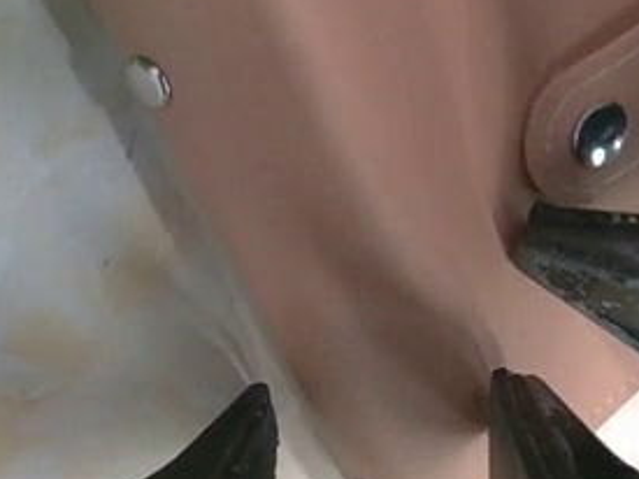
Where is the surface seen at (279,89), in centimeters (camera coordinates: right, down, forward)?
(-0.4, -1.8, 12.0)

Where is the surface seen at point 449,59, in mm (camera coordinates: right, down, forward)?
(17, -23, 128)

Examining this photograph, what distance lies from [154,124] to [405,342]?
0.147 feet

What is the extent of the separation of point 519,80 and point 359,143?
0.027 meters

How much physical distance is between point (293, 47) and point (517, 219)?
0.044 metres

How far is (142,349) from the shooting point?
0.466ft

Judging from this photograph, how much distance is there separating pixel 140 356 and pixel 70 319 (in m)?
0.012

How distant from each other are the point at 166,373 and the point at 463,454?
4.6 cm

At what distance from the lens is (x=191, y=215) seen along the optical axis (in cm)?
14.0

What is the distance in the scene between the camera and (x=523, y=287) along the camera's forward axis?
0.146 meters

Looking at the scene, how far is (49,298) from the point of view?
0.440 feet

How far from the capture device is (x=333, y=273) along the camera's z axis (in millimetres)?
132

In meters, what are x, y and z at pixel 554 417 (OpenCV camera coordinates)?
(0.030, 0.023, 0.128)

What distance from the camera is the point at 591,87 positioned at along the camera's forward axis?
139 mm

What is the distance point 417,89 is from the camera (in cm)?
12.7

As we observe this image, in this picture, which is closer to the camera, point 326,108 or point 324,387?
point 326,108

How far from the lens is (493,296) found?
0.143 metres

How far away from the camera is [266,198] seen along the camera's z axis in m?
0.128

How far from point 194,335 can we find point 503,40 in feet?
0.195
